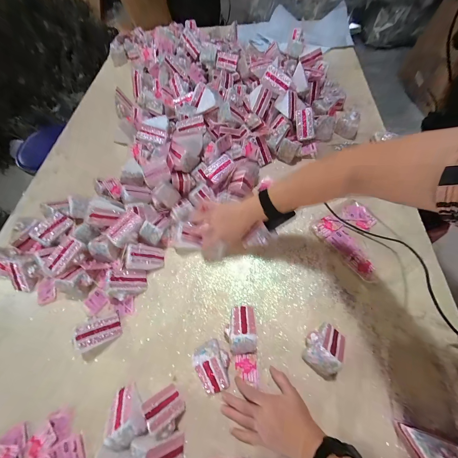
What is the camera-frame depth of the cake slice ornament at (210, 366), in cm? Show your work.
Opposite edges: (211, 339), (211, 394)
Actual span across the view ≈ 10.9 cm
Span in the image = 394 - 339 = 55 px
Focal length ≈ 210 px
Distance = focal length · actual span / span in the image = 210 · 10.9 / 55 = 41.6 cm
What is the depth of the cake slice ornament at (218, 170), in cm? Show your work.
Opposite edges: (207, 179), (232, 159)
Actual span across the view ≈ 8.9 cm
Span in the image = √((232 - 207)² + (179 - 159)²) = 32 px
Distance = focal length · actual span / span in the image = 210 · 8.9 / 32 = 58.4 cm
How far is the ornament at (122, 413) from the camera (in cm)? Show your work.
Opposite edges: (132, 385), (117, 451)
Actual span across the view ≈ 12.6 cm
Span in the image = √((132 - 117)² + (451 - 385)²) = 68 px
Distance = focal length · actual span / span in the image = 210 · 12.6 / 68 = 38.9 cm
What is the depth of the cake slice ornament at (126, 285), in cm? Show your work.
Opposite edges: (104, 284), (147, 284)
Actual span across the view ≈ 10.2 cm
Span in the image = 147 - 104 = 43 px
Distance = focal length · actual span / span in the image = 210 · 10.2 / 43 = 49.8 cm
